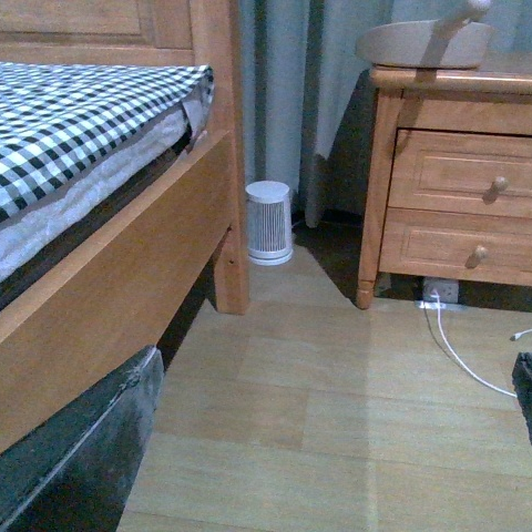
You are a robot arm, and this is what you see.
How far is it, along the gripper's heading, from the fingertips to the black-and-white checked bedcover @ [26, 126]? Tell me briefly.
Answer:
11.5 inches more.
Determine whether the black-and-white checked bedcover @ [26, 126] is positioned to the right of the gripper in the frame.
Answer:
No.
